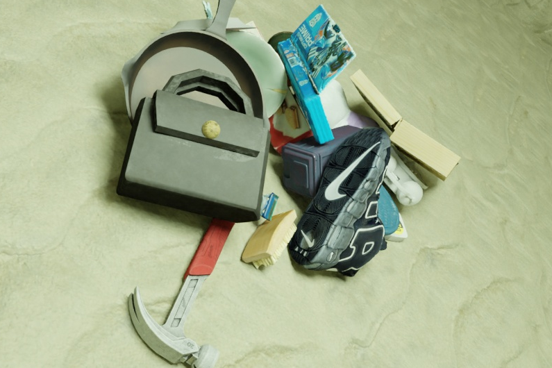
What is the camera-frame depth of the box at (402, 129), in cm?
126.5
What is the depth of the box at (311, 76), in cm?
108.8
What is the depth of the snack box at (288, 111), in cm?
117.5
